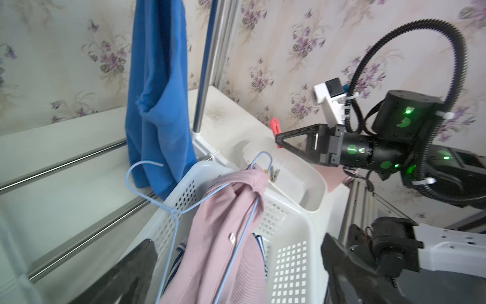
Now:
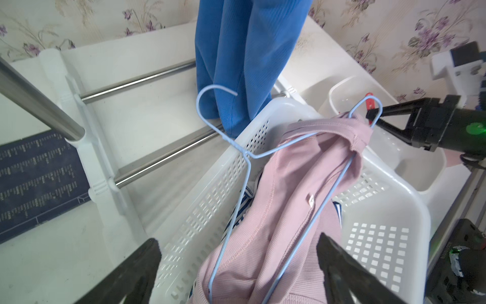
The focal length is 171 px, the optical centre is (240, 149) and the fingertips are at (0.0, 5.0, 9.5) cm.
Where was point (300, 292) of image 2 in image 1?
out of view
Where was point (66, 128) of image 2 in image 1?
out of view
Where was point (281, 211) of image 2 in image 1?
[208, 254]
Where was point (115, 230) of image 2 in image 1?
out of view
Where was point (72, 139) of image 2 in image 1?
out of view
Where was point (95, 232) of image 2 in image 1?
out of view
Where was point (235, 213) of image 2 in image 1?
[168, 269]
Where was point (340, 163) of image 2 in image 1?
[251, 202]
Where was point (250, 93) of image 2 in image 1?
[170, 163]
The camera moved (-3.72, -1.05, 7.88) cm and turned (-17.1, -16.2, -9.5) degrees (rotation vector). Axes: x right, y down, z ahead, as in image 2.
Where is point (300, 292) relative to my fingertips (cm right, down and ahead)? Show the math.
Same point in image 1: out of view, so can't triangulate
Estimated depth ≈ 16.3 cm
Right of the camera ≈ 5.8 cm
Down from the camera ≈ 12.8 cm
From the fingertips = (right, down, depth) - fingertips = (5.8, 12.8, 16.3) - (0.0, 5.0, 9.5) = (5.8, 7.8, 6.8) cm
Between the fingers? no
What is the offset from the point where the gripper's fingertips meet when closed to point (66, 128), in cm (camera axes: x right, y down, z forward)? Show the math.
Same point in image 1: out of view, so can't triangulate
Estimated depth ≈ 21.3 cm
Right of the camera = (x - centre x) × depth / focal length = (66 - 240) × 21.3 / 171 = -21.7 cm
Down from the camera = (y - centre y) × depth / focal length = (128 - 149) × 21.3 / 171 = -2.6 cm
From the fingertips = (right, down, depth) - fingertips = (-21.7, -2.6, 21.3) - (0.0, 5.0, 9.5) = (-21.7, -7.6, 11.8) cm
Between the fingers? no
